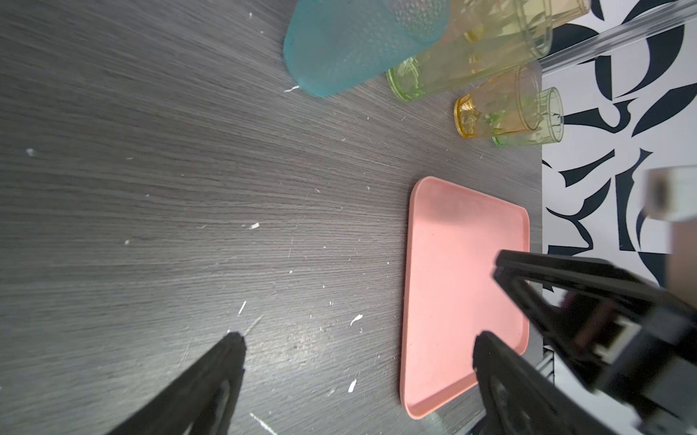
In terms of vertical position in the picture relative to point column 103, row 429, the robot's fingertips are further up.
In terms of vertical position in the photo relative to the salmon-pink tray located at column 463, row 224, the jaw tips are further down.
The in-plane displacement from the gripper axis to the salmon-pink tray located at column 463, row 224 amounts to 0.169 m right and 0.104 m down.
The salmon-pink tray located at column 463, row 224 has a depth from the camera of 0.380 m.
